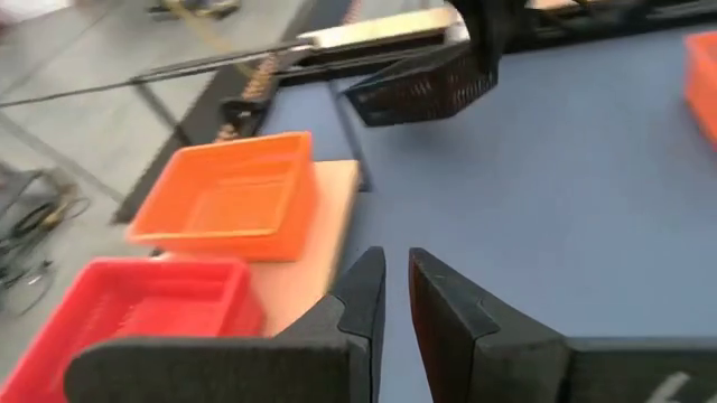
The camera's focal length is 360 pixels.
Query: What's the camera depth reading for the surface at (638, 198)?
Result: 323 mm
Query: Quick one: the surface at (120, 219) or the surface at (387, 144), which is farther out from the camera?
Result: the surface at (120, 219)
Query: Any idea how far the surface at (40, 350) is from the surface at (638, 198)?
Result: 501 mm
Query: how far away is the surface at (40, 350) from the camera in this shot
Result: 264 mm
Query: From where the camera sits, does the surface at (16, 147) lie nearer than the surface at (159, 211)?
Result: no
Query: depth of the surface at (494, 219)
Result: 352 mm
